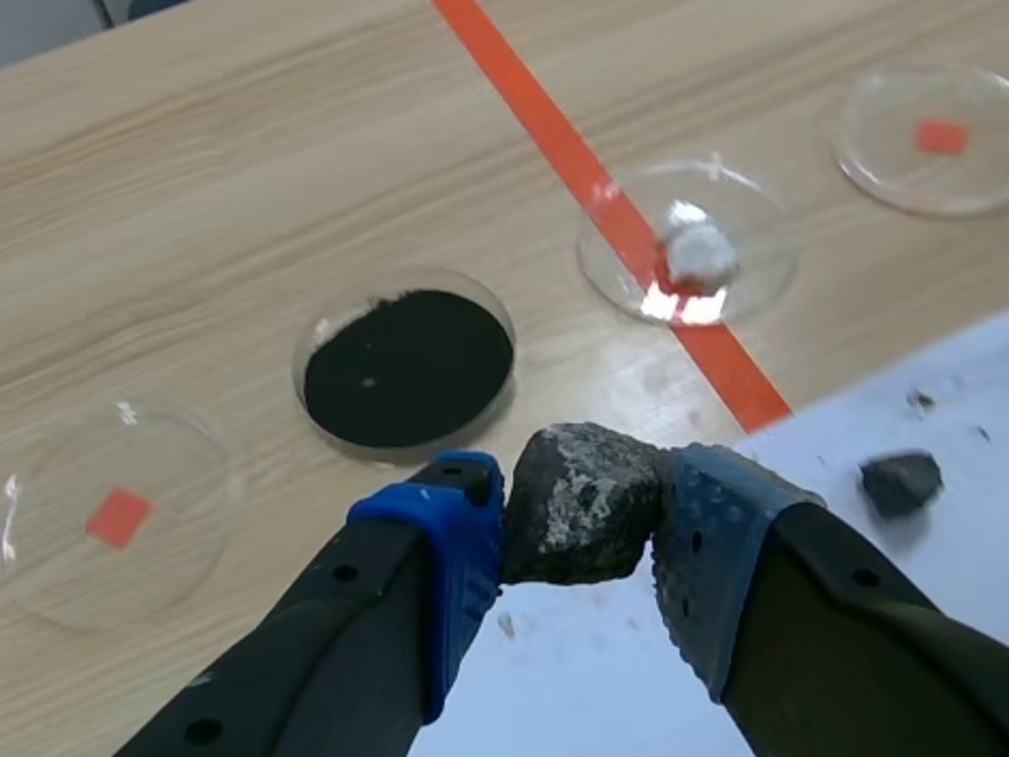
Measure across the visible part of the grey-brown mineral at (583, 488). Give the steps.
Actual size ≈ 2.7 cm
Endpoints: (576, 584), (589, 422)
Apparent size = √((589 − 576)² + (584 − 422)²) = 163 px
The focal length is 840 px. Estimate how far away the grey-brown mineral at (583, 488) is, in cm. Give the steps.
Depth = focal length × actual size ÷ apparent size = 840 × 2.7 ÷ 163 = 13.9 cm
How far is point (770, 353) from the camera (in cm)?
32.8
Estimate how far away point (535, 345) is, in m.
0.339
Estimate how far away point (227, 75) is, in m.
0.434
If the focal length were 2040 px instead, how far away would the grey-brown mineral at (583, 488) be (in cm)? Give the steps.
Depth = focal length × actual size ÷ apparent size = 2040 × 2.7 ÷ 163 = 33.8 cm
